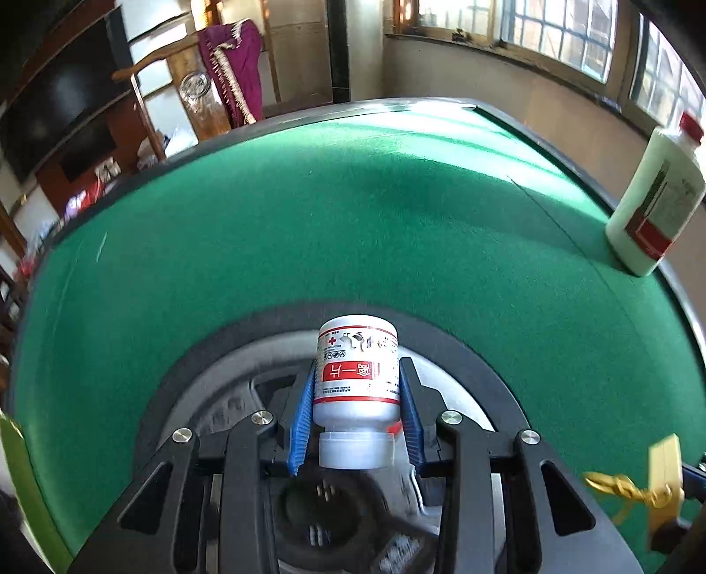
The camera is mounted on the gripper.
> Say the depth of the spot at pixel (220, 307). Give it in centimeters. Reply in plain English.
16.2 cm or so.
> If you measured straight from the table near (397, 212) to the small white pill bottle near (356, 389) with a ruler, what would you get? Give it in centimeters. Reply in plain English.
Somewhere around 15.1 cm.
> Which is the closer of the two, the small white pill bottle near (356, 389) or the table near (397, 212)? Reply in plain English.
I'd say the small white pill bottle.
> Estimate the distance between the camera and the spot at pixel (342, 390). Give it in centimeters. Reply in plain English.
That's 9.4 cm.
